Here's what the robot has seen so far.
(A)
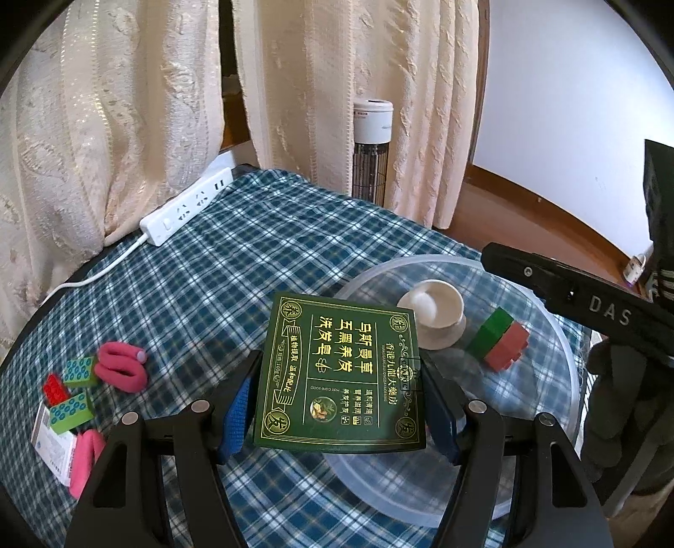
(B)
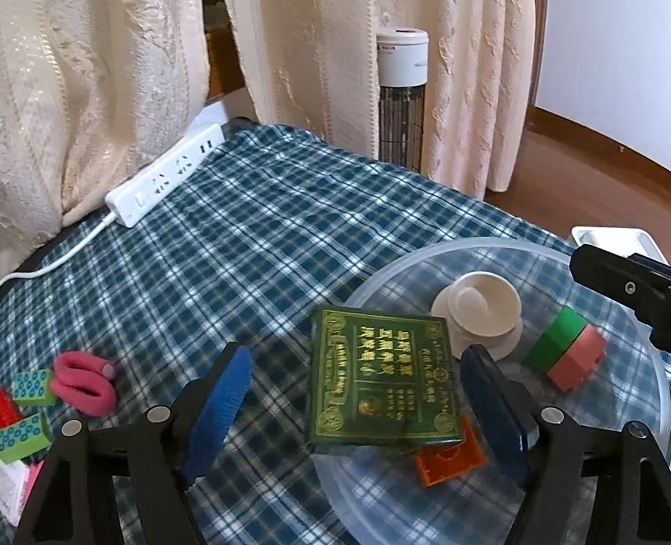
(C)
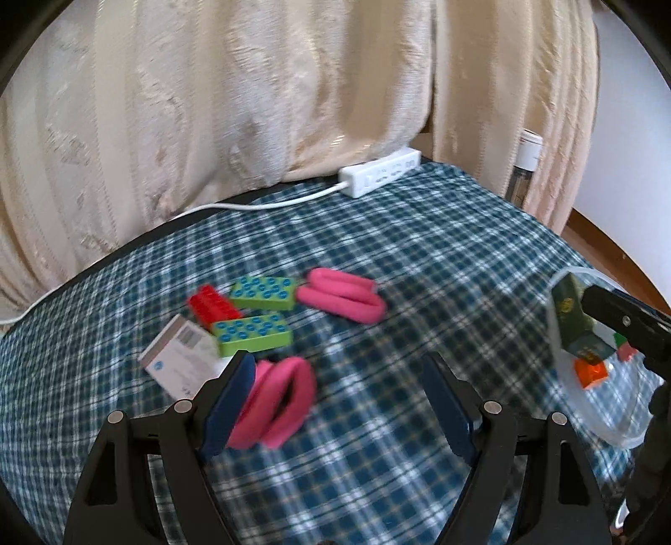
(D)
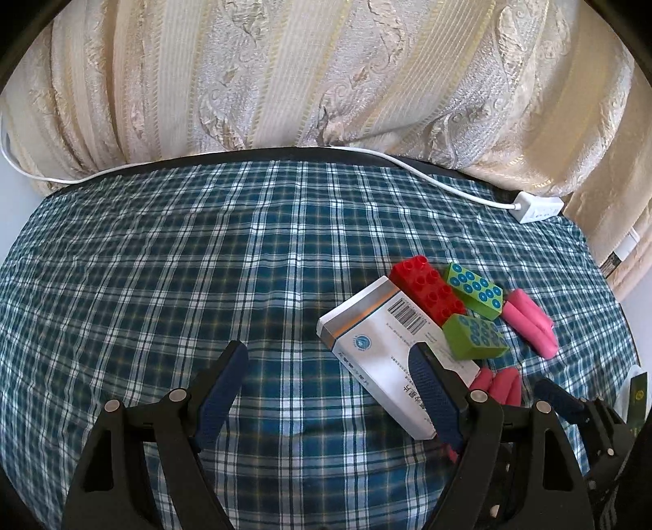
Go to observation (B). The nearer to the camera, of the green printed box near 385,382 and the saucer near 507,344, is the green printed box.
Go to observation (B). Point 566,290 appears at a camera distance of 0.215m.
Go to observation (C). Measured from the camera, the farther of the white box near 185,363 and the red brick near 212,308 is the red brick.
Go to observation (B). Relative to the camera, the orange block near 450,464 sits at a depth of 0.138m.
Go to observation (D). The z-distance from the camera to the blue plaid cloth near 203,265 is 0.194m.
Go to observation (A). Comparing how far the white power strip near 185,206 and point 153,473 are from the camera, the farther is the white power strip near 185,206.
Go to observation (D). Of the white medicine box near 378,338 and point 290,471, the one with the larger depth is the white medicine box near 378,338.
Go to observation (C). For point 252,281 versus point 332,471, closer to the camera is point 332,471.
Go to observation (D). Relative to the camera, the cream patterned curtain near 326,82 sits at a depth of 0.243m.
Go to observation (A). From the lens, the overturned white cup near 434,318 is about 0.199m away.
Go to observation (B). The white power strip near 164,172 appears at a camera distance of 0.354m.
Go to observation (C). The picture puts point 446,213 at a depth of 0.341m.
